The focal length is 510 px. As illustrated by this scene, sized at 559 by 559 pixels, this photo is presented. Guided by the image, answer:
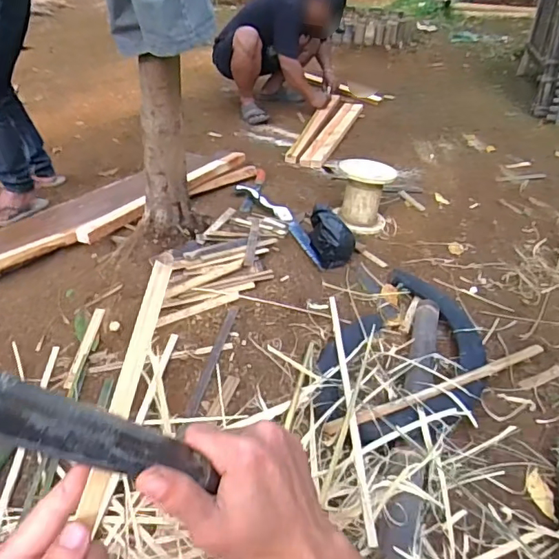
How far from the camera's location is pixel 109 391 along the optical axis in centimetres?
109.5

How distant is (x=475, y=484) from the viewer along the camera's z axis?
979mm

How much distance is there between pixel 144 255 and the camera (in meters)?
1.390

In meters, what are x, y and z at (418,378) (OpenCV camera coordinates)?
(0.318, 0.225, 1.154)

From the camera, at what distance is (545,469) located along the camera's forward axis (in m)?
1.005

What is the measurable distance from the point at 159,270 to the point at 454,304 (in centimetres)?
122.7

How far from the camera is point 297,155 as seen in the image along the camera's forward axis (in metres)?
2.325

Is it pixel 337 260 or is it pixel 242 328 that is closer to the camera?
pixel 242 328

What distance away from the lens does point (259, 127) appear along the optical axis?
2822 mm

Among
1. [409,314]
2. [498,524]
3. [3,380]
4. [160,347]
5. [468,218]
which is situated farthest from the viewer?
[468,218]

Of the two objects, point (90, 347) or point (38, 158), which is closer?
point (90, 347)

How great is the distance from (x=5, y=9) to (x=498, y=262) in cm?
174.9

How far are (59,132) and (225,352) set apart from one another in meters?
1.936

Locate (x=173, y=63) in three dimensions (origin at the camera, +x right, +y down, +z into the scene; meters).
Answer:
(-0.254, -0.515, 1.206)

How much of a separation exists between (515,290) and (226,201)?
1023 millimetres

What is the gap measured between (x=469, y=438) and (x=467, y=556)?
0.799ft

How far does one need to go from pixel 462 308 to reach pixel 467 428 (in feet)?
1.455

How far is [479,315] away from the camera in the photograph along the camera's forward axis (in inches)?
55.24

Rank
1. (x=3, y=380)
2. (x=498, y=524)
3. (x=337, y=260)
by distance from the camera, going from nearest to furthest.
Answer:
1. (x=3, y=380)
2. (x=498, y=524)
3. (x=337, y=260)

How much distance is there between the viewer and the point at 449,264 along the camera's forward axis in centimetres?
168.6

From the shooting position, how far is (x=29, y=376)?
3.784 ft

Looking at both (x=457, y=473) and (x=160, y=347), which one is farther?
(x=160, y=347)

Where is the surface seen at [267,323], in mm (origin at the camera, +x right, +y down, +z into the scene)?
(-30, 109, 1256)
